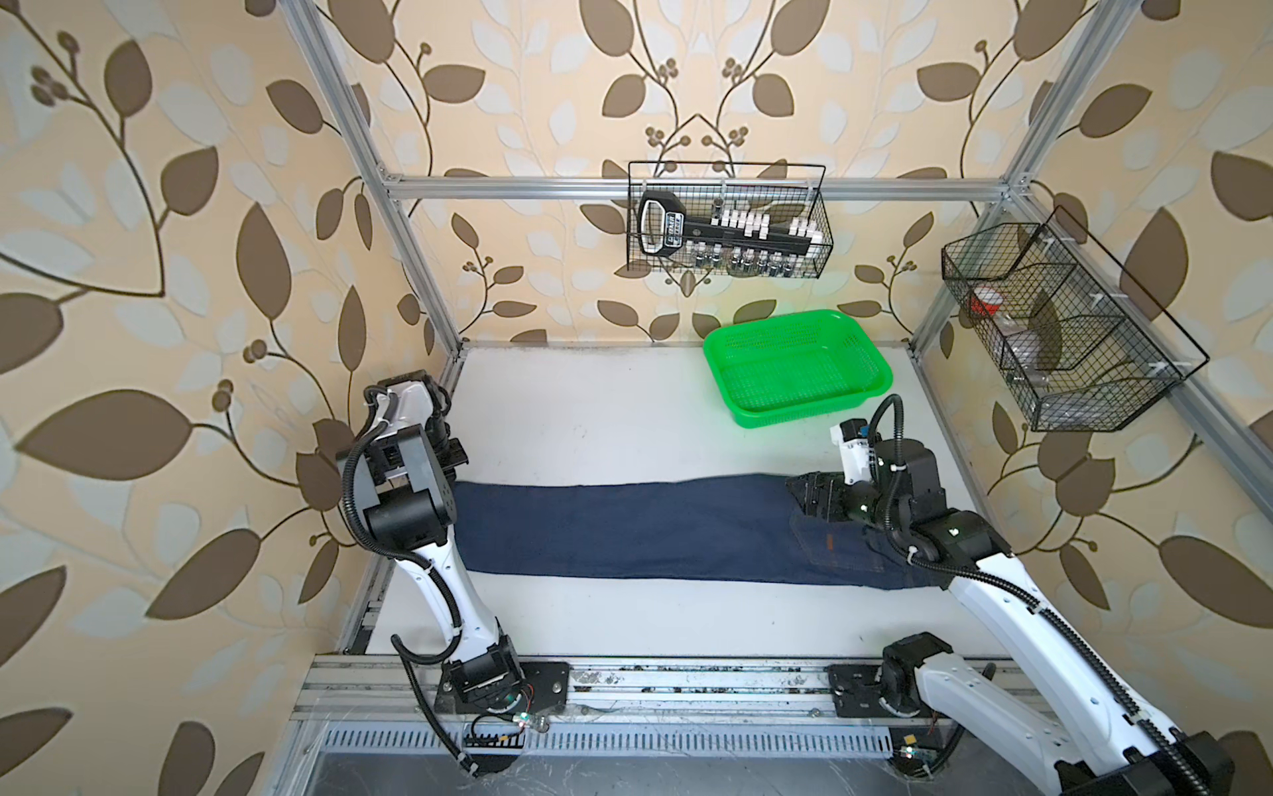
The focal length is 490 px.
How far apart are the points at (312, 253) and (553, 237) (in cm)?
42.9
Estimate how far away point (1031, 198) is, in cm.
89.2
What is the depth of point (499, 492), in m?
0.959
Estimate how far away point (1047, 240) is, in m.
0.819
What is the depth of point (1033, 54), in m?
0.781
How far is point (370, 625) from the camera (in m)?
0.840
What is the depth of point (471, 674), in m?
0.661
